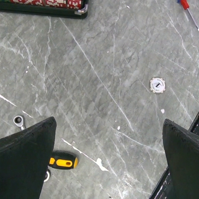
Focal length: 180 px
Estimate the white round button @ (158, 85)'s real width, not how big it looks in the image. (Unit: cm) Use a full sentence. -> To fit around the white round button @ (158, 85), the fingers should spread 3.8 cm.
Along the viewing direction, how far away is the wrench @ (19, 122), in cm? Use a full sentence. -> The z-distance from the camera to the wrench @ (19, 122) is 35.5 cm.
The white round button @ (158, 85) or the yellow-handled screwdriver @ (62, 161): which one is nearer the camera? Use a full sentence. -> Of the white round button @ (158, 85) and the yellow-handled screwdriver @ (62, 161), the lower depth value goes to the yellow-handled screwdriver.
